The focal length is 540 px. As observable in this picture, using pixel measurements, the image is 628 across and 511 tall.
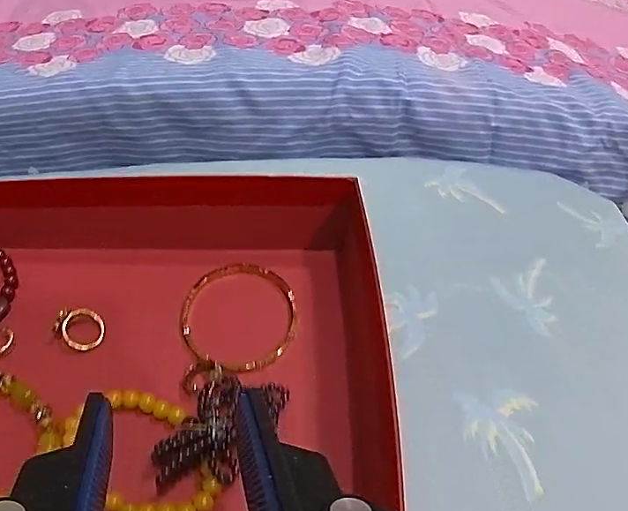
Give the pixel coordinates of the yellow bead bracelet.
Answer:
[163,509]

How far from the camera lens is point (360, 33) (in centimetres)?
42.1

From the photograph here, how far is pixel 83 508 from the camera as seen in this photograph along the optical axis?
3.00 inches

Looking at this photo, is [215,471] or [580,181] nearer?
[215,471]

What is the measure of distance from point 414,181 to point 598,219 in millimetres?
134

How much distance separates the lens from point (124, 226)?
0.270 m

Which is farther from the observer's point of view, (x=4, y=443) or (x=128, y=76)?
(x=128, y=76)

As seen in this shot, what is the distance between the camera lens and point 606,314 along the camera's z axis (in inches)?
10.95

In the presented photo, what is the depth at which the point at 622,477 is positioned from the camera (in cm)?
21.0

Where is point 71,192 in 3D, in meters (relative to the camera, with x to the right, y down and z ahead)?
(-0.119, -0.032, 0.253)

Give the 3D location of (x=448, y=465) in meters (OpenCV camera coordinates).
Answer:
(0.060, 0.085, 0.213)

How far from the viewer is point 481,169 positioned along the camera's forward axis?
0.361 meters

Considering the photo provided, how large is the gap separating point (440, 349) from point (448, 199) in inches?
4.46

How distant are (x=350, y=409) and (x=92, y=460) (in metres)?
0.150

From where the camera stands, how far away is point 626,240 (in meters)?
0.326

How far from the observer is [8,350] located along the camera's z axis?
0.228 meters

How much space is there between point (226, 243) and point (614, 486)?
23.0 centimetres

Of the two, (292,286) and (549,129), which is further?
(549,129)
